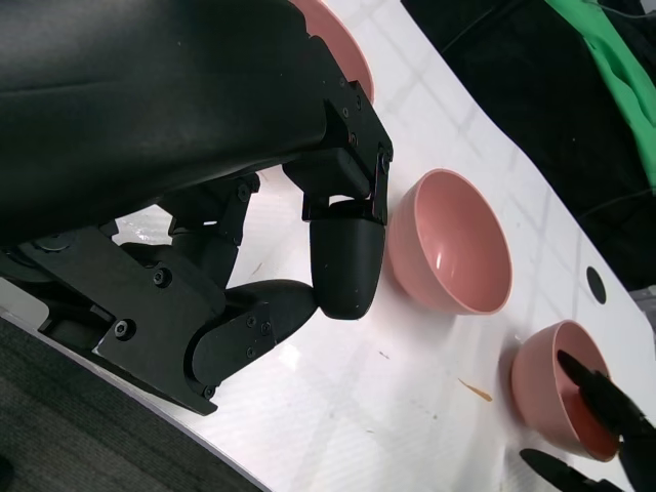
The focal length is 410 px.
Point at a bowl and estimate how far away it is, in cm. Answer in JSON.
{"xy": [447, 246], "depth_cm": 37.0}
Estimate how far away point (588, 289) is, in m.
0.586
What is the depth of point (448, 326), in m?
0.356
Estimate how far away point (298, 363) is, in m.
0.253
